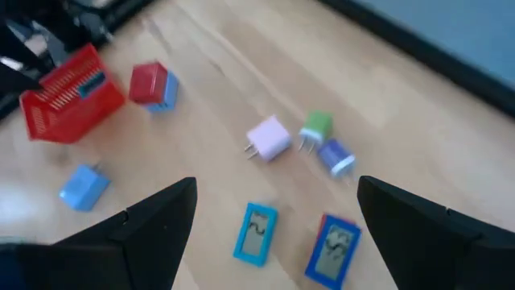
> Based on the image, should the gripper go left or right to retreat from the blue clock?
left
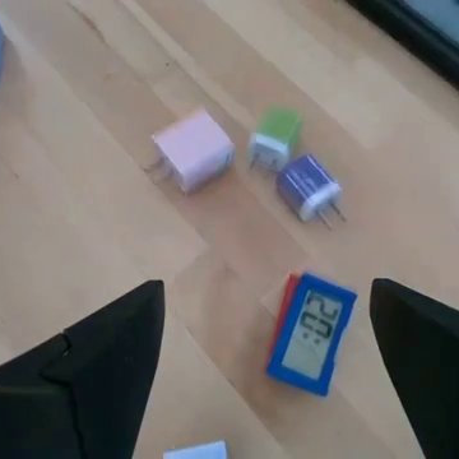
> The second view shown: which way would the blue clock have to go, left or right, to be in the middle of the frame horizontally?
left
